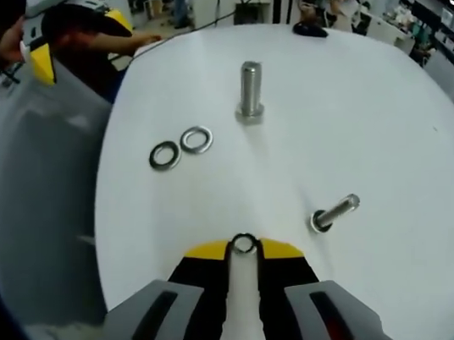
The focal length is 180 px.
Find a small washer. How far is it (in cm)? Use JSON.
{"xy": [198, 128], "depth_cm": 19.4}
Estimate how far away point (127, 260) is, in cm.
12.2
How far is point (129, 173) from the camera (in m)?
0.168
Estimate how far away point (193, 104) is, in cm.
21.8
